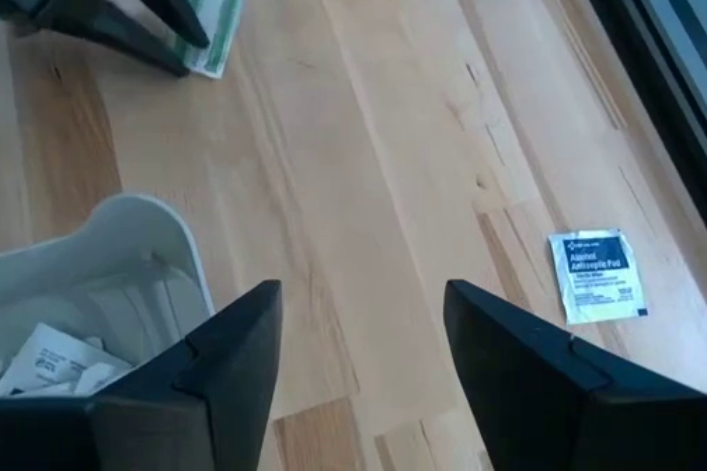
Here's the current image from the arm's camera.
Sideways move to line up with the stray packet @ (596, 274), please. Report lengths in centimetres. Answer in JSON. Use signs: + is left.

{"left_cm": -13.9}

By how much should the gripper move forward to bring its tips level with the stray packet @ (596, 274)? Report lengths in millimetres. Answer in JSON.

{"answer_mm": 129}

